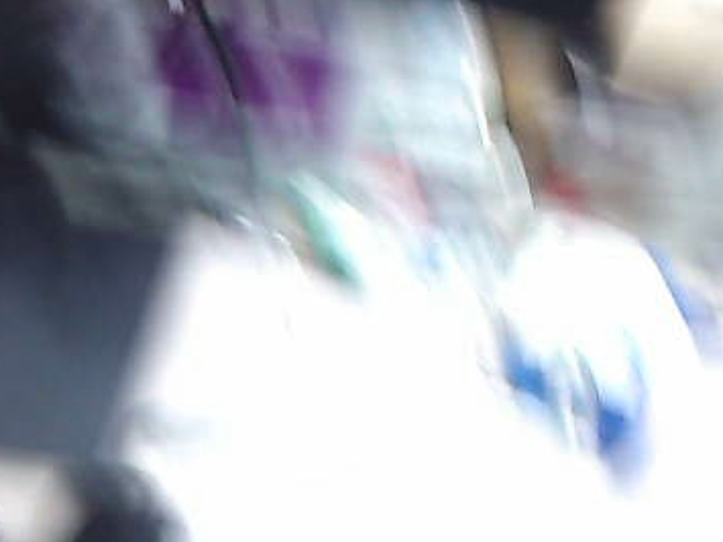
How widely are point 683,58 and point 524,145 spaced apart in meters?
0.116

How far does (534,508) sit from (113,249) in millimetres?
293

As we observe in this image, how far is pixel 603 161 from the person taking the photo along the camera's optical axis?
0.681 m

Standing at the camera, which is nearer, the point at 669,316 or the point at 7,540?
the point at 7,540

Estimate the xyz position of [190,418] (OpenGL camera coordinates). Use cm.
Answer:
(-9.3, -8.0, -49.4)

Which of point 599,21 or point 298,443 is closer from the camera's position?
point 599,21

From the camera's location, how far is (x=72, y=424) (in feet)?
1.521

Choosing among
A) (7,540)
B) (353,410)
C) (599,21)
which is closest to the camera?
(599,21)

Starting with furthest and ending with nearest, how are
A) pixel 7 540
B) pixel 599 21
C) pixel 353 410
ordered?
pixel 353 410 → pixel 7 540 → pixel 599 21

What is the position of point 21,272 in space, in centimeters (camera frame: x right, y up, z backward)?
(-19.7, 0.0, -53.0)

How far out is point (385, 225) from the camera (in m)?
0.644

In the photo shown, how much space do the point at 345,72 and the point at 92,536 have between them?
0.301 metres

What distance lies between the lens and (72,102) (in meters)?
0.550

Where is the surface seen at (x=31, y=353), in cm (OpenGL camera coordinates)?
(-17.8, -4.4, -49.0)

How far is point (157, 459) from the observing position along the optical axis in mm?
470

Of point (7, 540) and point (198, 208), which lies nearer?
point (7, 540)

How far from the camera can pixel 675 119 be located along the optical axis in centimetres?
63.8

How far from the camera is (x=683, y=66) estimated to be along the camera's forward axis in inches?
24.78

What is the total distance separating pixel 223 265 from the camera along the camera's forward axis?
0.590 meters

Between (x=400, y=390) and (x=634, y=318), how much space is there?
159 mm

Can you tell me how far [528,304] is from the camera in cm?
59.4

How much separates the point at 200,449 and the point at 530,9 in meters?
0.275

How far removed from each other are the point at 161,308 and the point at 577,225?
30.2 centimetres
